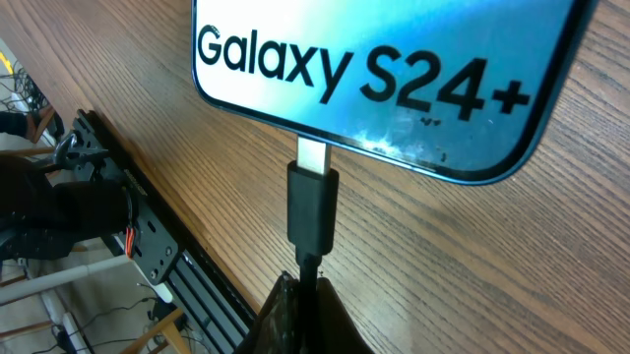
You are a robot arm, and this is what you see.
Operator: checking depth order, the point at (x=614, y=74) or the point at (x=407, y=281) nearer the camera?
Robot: The point at (x=614, y=74)
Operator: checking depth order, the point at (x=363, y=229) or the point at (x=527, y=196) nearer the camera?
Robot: The point at (x=527, y=196)
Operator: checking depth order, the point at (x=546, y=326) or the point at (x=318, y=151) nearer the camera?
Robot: The point at (x=318, y=151)
